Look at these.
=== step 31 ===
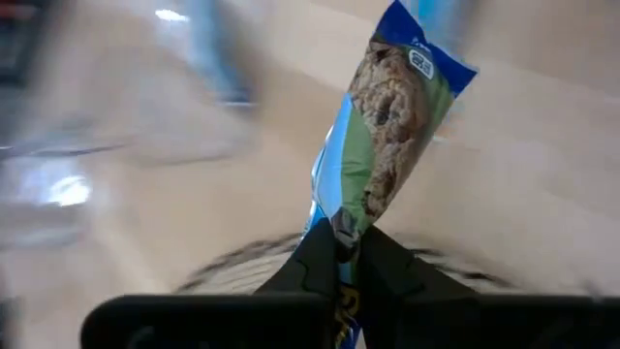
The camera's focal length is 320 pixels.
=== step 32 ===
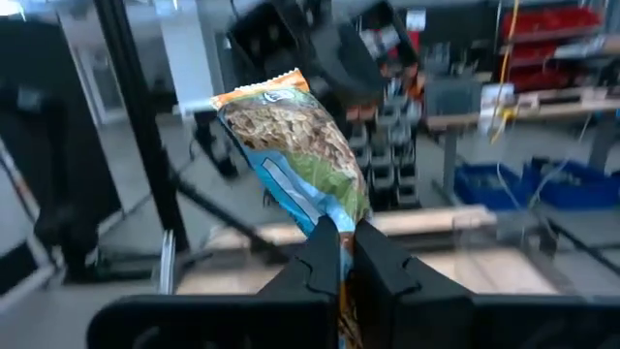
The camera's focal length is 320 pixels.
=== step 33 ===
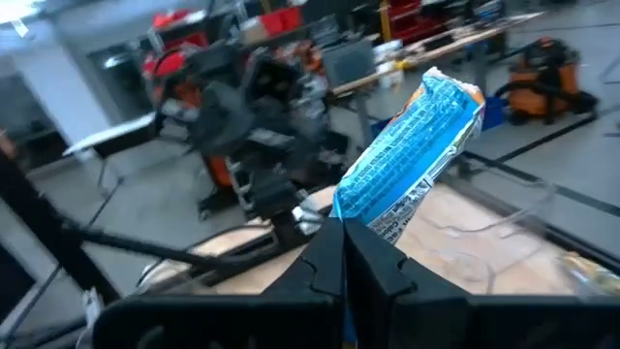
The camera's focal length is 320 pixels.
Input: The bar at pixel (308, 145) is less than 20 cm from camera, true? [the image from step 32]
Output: yep
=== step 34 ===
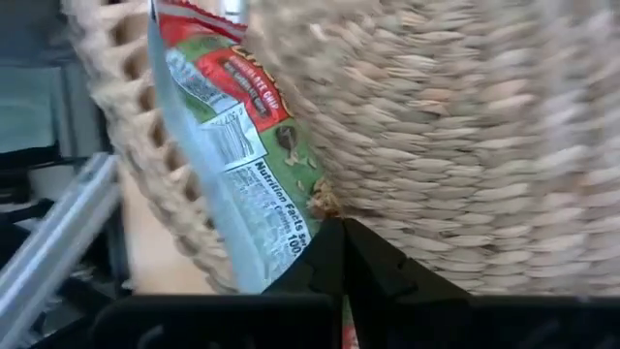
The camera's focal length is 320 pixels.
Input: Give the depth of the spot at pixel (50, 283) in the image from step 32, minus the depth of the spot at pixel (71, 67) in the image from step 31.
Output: 166.1 cm
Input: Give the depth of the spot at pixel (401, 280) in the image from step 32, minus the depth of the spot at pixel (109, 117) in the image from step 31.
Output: -30.2 cm
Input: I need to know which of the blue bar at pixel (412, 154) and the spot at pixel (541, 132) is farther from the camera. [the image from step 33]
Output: the spot at pixel (541, 132)
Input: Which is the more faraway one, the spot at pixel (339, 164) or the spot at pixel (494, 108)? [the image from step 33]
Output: the spot at pixel (494, 108)
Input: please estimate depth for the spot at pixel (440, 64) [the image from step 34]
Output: ~9.2 cm
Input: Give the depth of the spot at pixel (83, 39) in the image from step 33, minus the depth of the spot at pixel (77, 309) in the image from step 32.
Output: 209.0 cm
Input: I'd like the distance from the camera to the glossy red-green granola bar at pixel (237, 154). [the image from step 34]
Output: ~10.3 cm
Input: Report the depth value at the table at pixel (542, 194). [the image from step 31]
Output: ~14.0 cm
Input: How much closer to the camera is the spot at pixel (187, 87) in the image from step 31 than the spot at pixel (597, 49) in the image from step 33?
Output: 295.0 cm
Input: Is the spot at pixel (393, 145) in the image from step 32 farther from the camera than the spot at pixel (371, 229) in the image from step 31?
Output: yep
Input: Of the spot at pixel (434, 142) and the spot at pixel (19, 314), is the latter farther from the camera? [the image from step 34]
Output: yep
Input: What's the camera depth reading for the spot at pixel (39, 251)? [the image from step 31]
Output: ~40.1 cm
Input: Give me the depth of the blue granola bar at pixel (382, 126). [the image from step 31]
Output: ~8.9 cm
